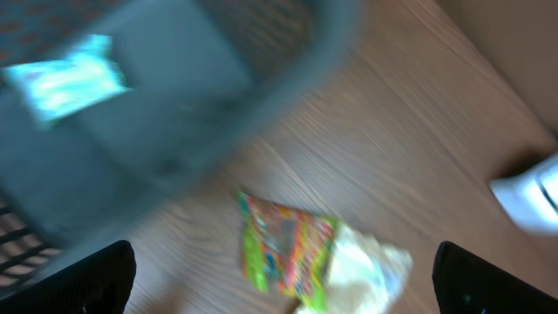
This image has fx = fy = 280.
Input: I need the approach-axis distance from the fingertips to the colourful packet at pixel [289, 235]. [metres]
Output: 0.241m.
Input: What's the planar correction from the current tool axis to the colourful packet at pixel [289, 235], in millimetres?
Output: Right by 13mm; down by 202mm.
